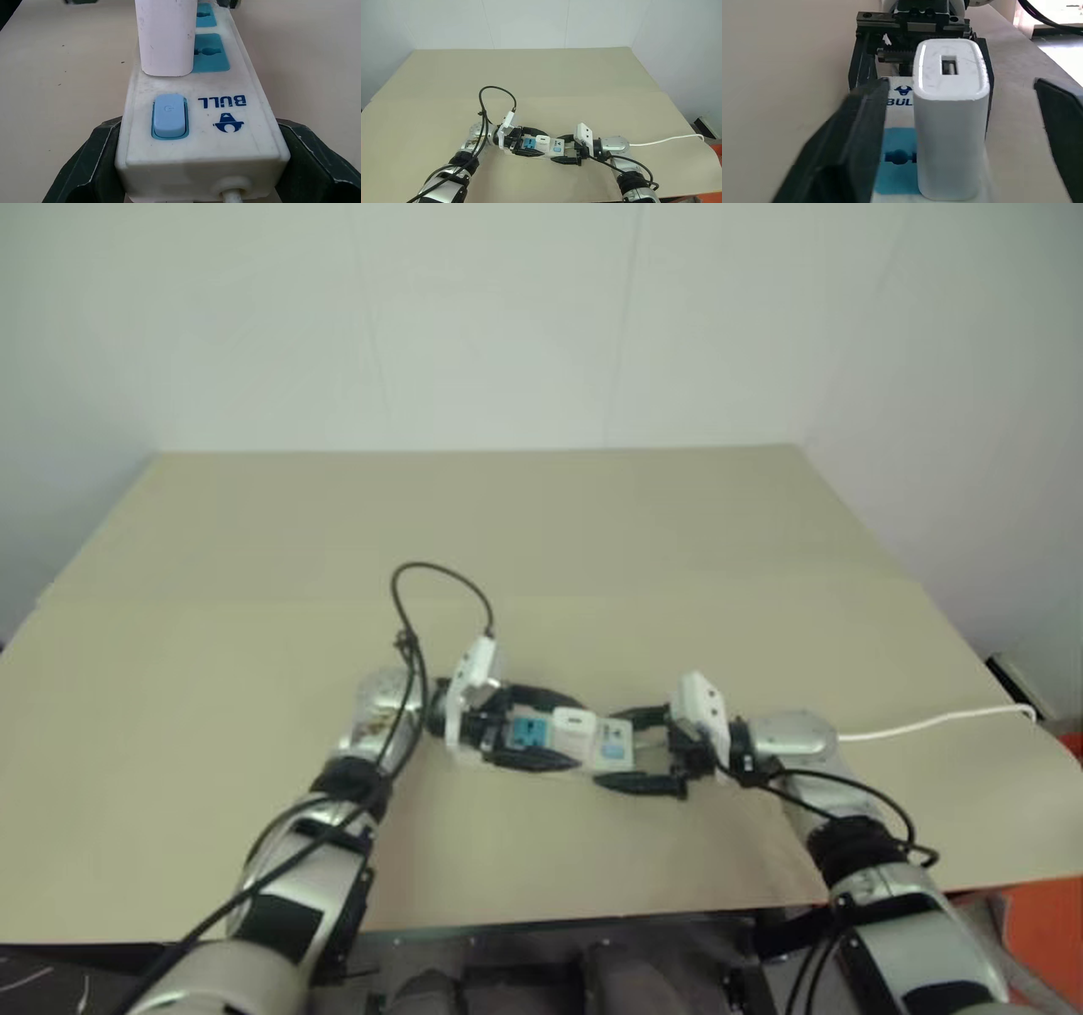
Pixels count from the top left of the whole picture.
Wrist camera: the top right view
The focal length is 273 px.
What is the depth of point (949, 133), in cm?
9.4
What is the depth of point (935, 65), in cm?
10.4
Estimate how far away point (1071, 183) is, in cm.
8.0
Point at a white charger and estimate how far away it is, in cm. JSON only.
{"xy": [951, 118], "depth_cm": 9.1}
